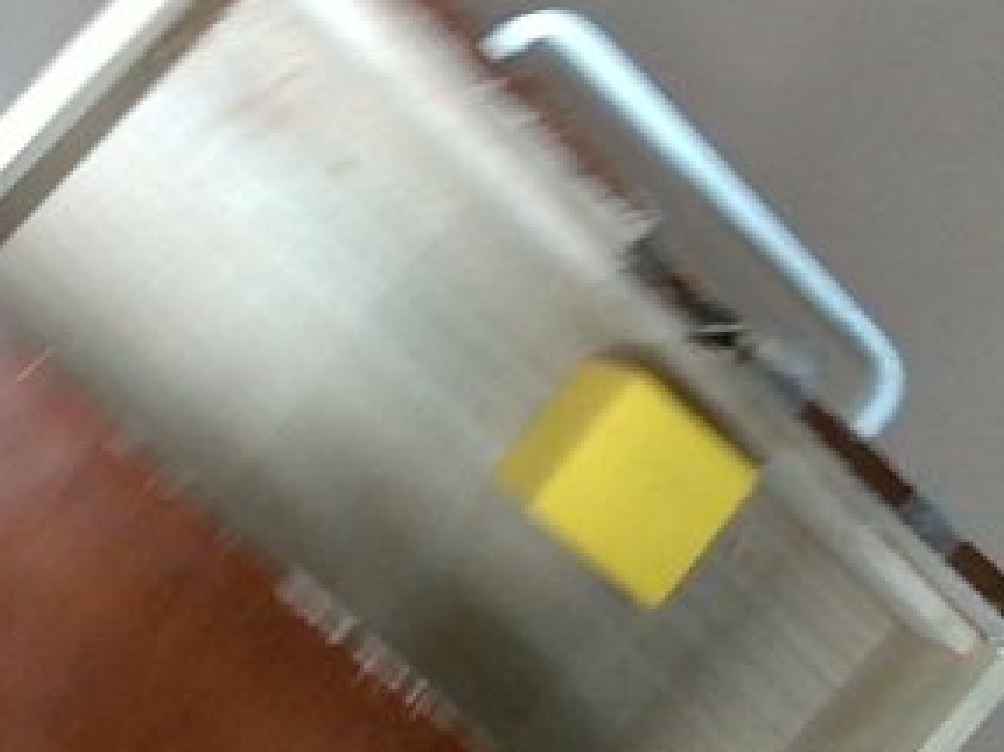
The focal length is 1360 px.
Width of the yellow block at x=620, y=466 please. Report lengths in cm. The yellow block at x=620, y=466: about 6.2 cm.
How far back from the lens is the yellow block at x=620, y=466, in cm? I'd estimate 38.1 cm.
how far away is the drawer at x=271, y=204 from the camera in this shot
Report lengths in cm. Roughly 41.1 cm.
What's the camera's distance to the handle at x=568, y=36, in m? Approximately 0.399 m.
